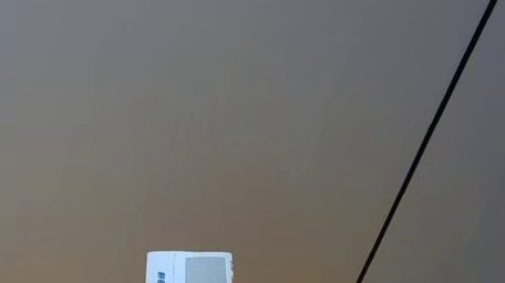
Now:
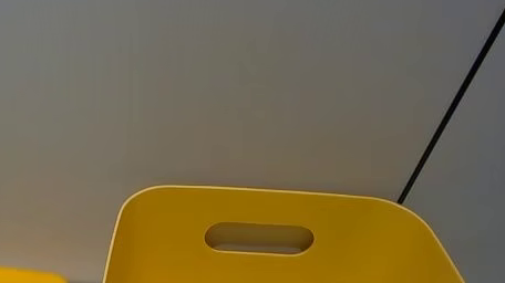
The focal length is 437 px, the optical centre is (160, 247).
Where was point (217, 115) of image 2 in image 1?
[201, 243]
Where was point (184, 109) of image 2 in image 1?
[176, 238]
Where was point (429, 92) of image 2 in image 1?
[356, 238]
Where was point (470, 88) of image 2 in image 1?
[385, 238]
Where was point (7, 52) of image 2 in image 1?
[46, 188]
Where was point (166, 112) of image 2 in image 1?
[162, 238]
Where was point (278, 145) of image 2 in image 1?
[247, 268]
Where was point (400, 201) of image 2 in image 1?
out of view
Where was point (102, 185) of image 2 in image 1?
out of view
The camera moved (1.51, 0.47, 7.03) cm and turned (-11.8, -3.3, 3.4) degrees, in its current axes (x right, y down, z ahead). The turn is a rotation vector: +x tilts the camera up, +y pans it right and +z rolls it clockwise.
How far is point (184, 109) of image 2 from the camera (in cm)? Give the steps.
Same point in image 1: (176, 238)
Lens distortion: small
Corrected for the turn = (176, 238) rotated by (11.8, 3.3, -3.4) degrees = (199, 144)
Disparity in y = 144 - 109 = 35 px
Pixels from centre = 144 - 247 = -103 px
Depth = (focal length * move down - pixels from centre * move ahead) / disparity = (437 * 0.47 - (-103) * 7.03) / 35 = (205.39 - (-724.09)) / 35 = 929.48 / 35 = 26.6 cm
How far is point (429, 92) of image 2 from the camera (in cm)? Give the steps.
Same point in image 1: (356, 238)
Lens distortion: small
Corrected for the turn = (356, 238) rotated by (11.8, 3.3, -3.4) degrees = (390, 131)
Disparity in x = 390 - 429 = -39 px
Pixels from centre = 390 - 160 = 230 px
Depth = (focal length * move right - pixels from centre * move ahead) / disparity = (437 * 1.51 - 230 * 7.03) / (-39) = (659.87 - 1616.9) / (-39) = -957.03 / (-39) = 24.5 cm
